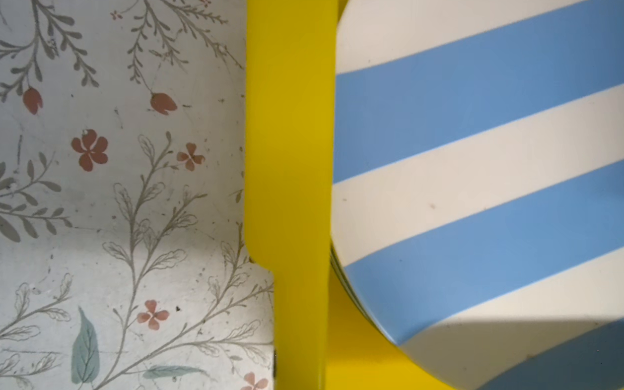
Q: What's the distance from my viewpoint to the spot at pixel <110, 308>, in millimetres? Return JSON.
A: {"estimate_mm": 155}
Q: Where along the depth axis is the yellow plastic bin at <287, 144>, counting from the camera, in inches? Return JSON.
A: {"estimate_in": 3.0}
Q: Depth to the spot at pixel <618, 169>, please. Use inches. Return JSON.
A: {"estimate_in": 5.9}
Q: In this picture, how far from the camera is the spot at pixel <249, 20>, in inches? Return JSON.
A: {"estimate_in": 3.1}
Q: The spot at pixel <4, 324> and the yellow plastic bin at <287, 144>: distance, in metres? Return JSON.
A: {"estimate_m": 0.171}
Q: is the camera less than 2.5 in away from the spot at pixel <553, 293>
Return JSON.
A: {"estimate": false}
